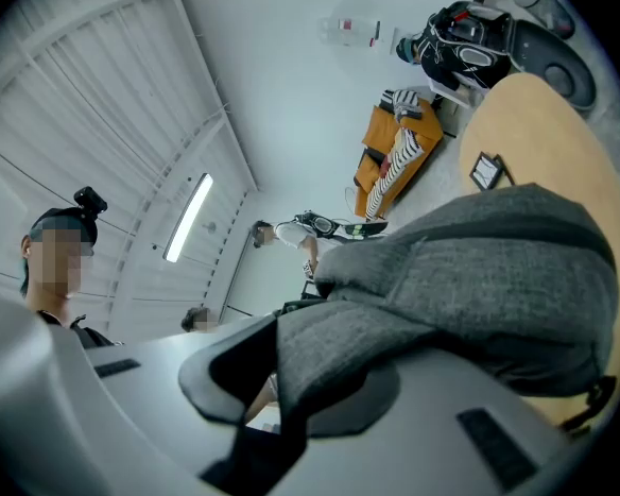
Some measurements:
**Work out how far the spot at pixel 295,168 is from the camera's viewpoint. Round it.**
Approximately 2.6 m.

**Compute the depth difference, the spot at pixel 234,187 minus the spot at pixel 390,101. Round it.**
It's 1.5 m deeper.

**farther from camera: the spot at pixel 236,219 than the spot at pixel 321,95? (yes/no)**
yes

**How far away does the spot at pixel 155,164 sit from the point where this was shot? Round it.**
It's roughly 1.1 m from the lens.

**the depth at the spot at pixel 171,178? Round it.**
I'd say 1.3 m.

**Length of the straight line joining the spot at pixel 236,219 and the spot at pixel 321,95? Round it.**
Somewhere around 2.7 m.

